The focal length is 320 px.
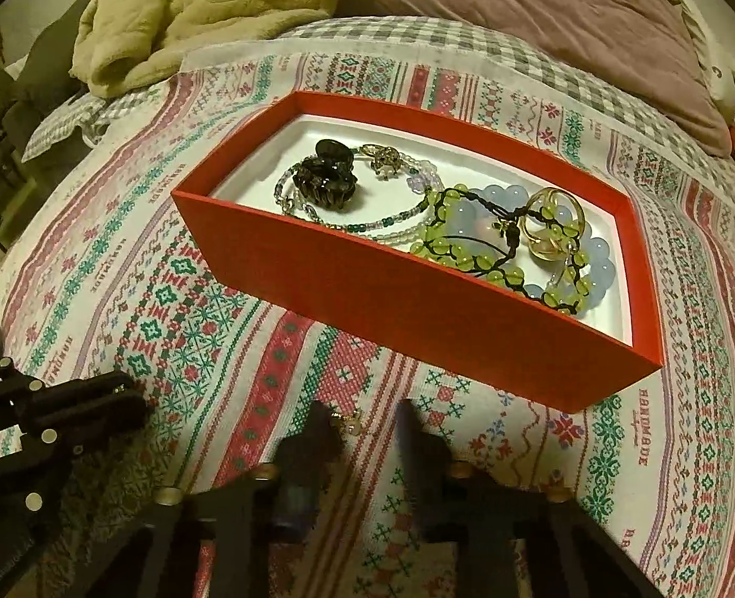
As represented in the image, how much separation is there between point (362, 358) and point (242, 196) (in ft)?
0.277

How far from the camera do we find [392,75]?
9.91 inches

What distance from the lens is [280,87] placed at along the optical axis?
272 mm

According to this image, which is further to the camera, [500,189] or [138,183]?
[138,183]

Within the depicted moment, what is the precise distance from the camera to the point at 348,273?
9.8 cm

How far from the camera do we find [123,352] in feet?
0.403

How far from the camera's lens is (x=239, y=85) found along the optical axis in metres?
0.282

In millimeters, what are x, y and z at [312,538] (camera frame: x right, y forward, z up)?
(-20, 91, -84)

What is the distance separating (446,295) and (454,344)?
26 mm

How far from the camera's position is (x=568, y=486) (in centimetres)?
9.6

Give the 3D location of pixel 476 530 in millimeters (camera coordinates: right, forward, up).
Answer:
(24, 53, -48)

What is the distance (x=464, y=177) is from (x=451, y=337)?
7.6 cm

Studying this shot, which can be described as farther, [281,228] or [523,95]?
[523,95]

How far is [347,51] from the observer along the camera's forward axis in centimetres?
25.5

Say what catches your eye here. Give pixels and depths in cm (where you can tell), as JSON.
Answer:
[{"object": "gold ring", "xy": [551, 219]}, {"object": "patterned bedspread", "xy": [308, 362], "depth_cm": 12.4}, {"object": "green beaded bracelet", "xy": [472, 251]}, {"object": "red box", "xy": [414, 294], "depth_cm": 9.4}, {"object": "small gold earring", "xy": [348, 422], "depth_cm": 11.3}]

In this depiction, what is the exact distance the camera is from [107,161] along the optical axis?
25.6 centimetres

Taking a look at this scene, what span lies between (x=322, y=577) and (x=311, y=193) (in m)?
0.143
